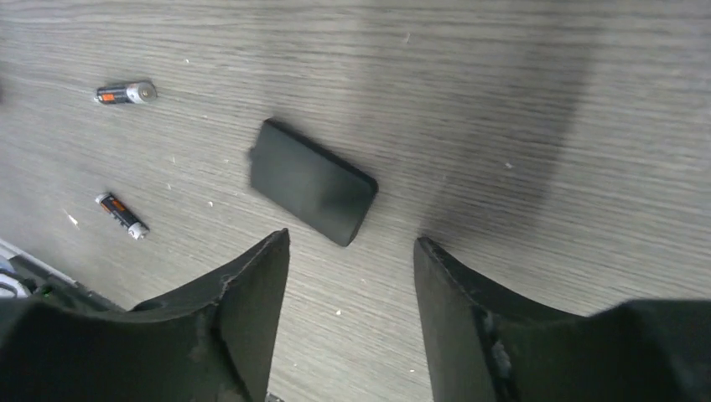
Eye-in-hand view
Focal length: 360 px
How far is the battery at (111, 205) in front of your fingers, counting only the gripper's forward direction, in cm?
7.6 centimeters.
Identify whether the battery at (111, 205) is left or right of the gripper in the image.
Left.
